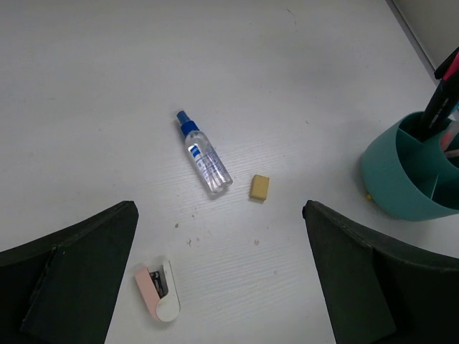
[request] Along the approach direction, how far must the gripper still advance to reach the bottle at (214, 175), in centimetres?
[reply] around 15.5 centimetres
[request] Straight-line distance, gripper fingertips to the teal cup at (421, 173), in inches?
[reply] around 13.8 inches
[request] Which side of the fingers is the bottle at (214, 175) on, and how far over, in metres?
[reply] left 0.017 metres
